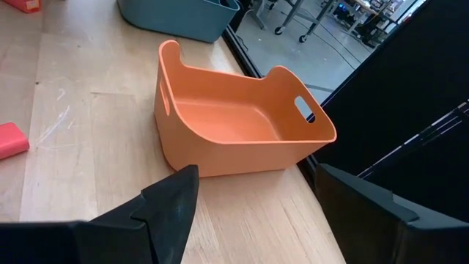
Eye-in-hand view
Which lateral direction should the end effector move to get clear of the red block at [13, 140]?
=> right
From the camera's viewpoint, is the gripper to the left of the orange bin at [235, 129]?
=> nope
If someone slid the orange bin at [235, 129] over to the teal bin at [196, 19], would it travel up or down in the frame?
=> up
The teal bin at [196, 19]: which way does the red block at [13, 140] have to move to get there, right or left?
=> right
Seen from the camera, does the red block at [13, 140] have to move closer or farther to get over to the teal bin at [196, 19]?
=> farther
